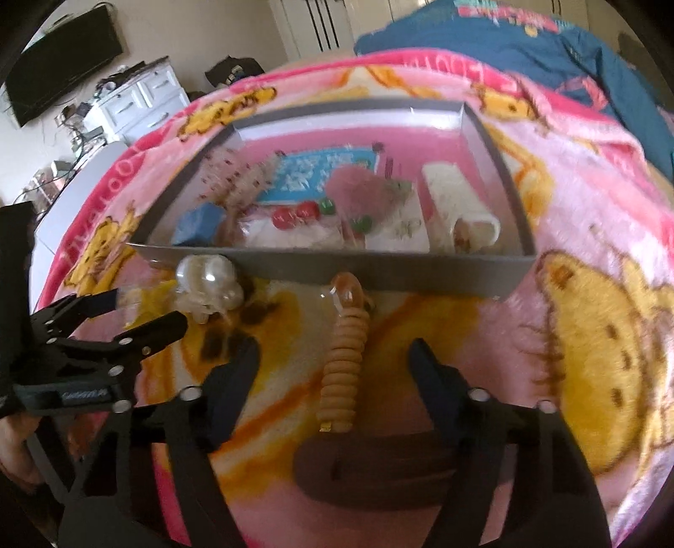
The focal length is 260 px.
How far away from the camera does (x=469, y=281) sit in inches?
4.90

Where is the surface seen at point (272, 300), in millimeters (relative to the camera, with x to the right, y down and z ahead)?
(-38, 14, 156)

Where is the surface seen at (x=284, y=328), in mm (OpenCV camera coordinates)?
(-29, 29, 143)

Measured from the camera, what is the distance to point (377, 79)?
1.189 ft

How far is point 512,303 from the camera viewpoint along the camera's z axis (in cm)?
12.7

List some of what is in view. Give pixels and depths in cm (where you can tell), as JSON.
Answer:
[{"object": "tan coiled hair tie", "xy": [343, 358]}, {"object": "white dresser", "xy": [139, 98]}, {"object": "grey box", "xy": [379, 270], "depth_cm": 13.2}, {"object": "white roll", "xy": [459, 206], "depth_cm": 12.1}, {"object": "pearl hair clip", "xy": [211, 282], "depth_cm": 13.4}]

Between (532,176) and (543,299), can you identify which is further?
(532,176)

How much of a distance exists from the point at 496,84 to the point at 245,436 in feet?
1.73

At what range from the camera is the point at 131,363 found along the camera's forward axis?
0.302 feet

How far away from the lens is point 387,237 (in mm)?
156

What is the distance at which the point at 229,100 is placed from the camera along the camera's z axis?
0.46 meters

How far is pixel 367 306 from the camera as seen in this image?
139 mm

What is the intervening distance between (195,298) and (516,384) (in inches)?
7.23

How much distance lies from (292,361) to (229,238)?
102 mm

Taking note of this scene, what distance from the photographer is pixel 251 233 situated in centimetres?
18.1

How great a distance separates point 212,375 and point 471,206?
0.14 metres

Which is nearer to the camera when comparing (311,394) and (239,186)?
(311,394)
